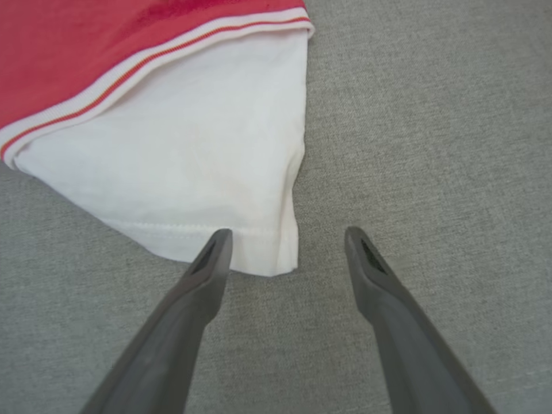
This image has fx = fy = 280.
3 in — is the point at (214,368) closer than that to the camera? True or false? False
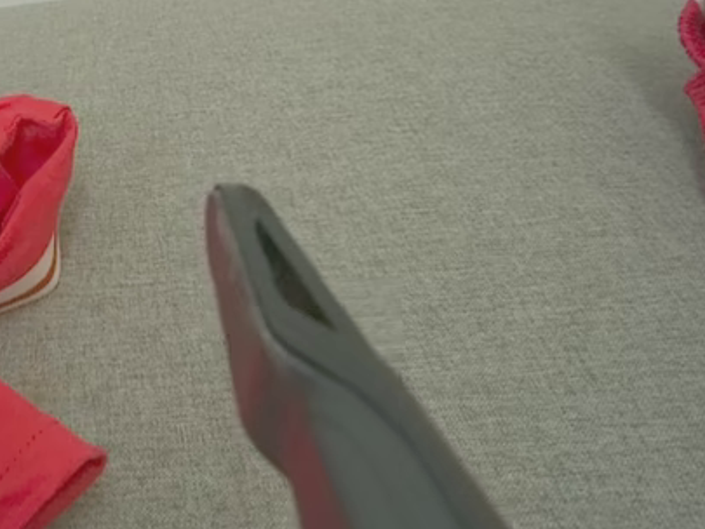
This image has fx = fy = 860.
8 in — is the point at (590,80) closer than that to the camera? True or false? False
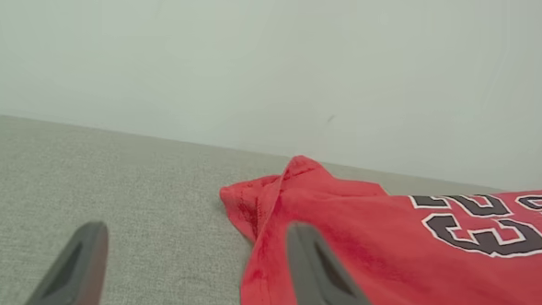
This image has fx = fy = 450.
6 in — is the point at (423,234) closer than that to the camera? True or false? False
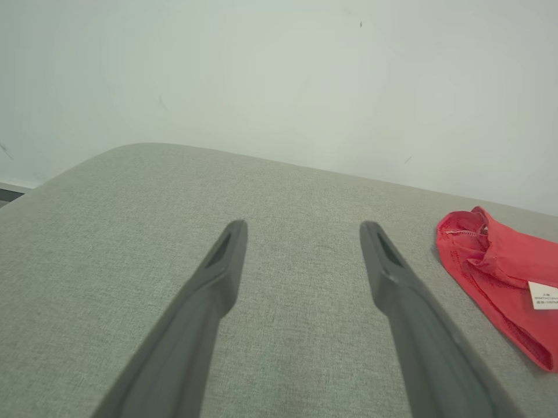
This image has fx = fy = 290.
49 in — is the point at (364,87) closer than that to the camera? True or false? True
